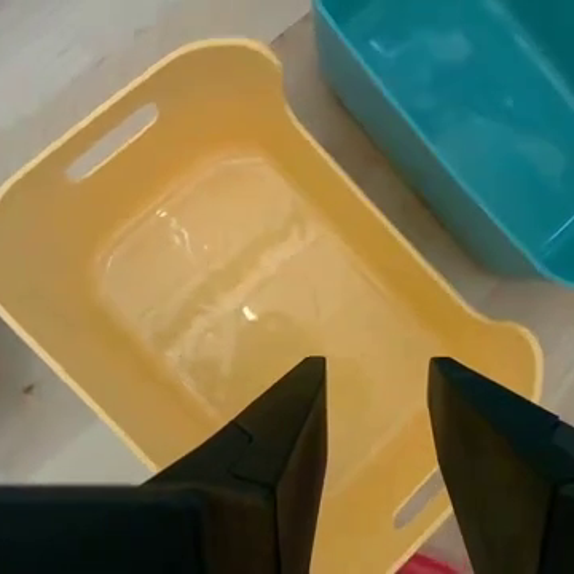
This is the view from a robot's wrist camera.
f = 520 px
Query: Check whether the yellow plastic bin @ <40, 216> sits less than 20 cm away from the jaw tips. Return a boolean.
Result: true
